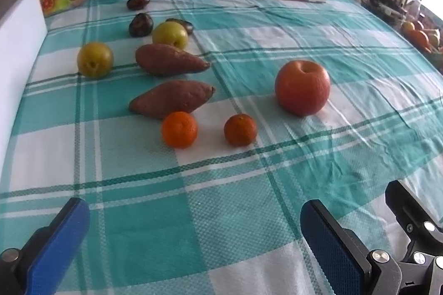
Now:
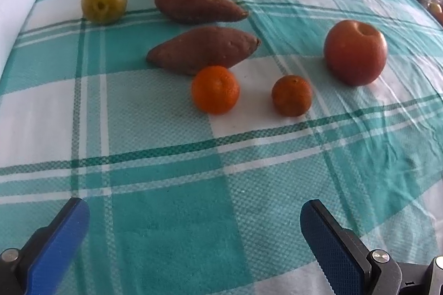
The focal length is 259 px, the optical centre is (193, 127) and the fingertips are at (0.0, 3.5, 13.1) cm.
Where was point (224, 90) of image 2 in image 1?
[184, 130]
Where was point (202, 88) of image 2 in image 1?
[168, 129]
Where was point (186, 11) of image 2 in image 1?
[159, 67]
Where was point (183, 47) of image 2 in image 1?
[154, 98]
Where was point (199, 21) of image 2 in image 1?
[170, 73]
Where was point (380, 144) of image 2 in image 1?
[324, 163]
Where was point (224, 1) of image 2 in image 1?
[189, 57]
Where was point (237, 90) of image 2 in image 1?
[195, 129]
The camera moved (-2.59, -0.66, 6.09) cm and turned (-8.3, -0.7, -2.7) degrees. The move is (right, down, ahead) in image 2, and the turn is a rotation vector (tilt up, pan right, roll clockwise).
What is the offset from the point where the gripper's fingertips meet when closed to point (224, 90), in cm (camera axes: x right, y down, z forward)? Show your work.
Same point in image 1: (184, 130)
Lens distortion: small
With the camera's turn undone = (184, 130) rotated by (8.3, 0.7, 2.7) degrees = (188, 92)
Shift in x = 188 - 224 = -36 px
Pixels from centre = 188 - 193 = -5 px
Depth = (focal length * move right - pixels from centre * move ahead) / shift = (259 * (-2.59) - (-5) * 6.09) / (-36) = (-670.81 - (-30.45)) / (-36) = -640.36 / (-36) = 17.8 cm
Right of the camera = (x - centre x) * depth / focal length = (224 - 193) * 17.8 / 259 = 2.1 cm
Down from the camera = (y - centre y) * depth / focal length = (90 - 127) * 17.8 / 259 = -2.5 cm
Offset = (right, down, depth) - fingertips = (2.1, -2.5, 17.8) - (0.0, 3.5, 13.1) = (2.1, -6.0, 4.7) cm
Between the fingers? no
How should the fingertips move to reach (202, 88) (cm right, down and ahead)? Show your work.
Same point in image 1: (168, 129)
Lens distortion: small
With the camera's turn undone = (168, 129) rotated by (8.3, 0.7, 2.7) degrees = (172, 90)
Shift in x = 172 - 202 = -30 px
Pixels from centre = 172 - 193 = -21 px
Depth = (focal length * move right - pixels from centre * move ahead) / shift = (259 * (-2.59) - (-21) * 6.09) / (-30) = (-670.81 - (-127.89)) / (-30) = -542.92 / (-30) = 18.1 cm
Right of the camera = (x - centre x) * depth / focal length = (202 - 193) * 18.1 / 259 = 0.6 cm
Down from the camera = (y - centre y) * depth / focal length = (88 - 127) * 18.1 / 259 = -2.7 cm
Offset = (right, down, depth) - fingertips = (0.6, -2.7, 18.1) - (0.0, 3.5, 13.1) = (0.6, -6.2, 5.0) cm
Between the fingers? no
